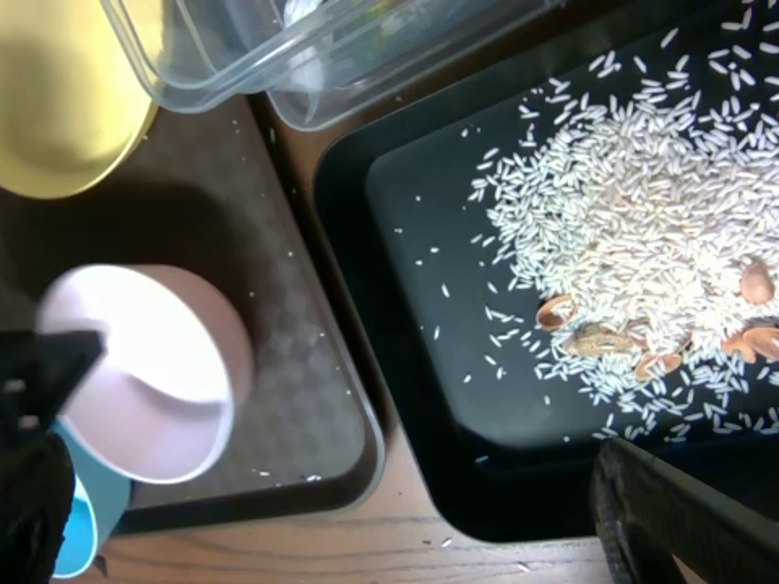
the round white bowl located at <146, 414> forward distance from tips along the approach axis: 17.1 centimetres.
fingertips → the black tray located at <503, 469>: 19.2 centimetres.
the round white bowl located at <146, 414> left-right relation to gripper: Left.
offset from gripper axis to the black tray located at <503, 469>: Right 8.7 centimetres and down 11.5 centimetres.
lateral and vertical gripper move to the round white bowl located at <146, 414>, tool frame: Left 10.2 centimetres and down 11.8 centimetres.
